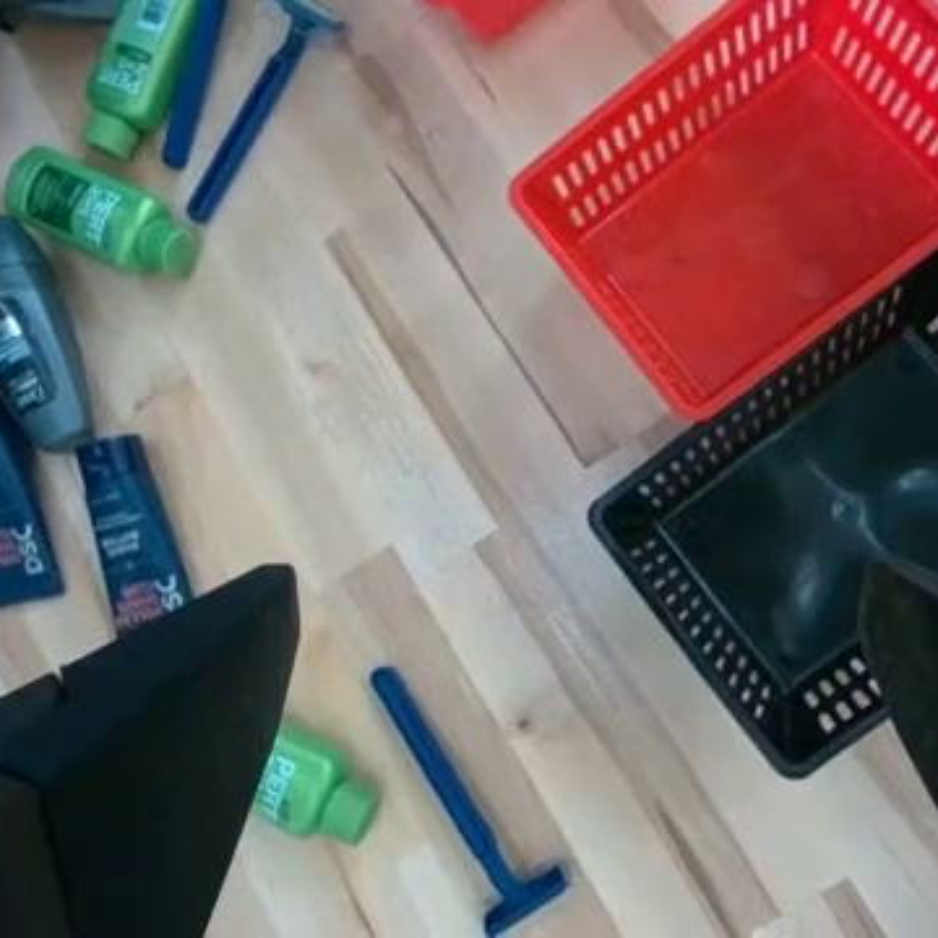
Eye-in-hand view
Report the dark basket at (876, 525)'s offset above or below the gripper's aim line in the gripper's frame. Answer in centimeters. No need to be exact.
8 cm down.
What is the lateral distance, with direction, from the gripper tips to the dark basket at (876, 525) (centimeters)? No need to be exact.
12 cm to the right.
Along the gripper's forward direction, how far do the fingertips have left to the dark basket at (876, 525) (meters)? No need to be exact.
About 0.20 m.
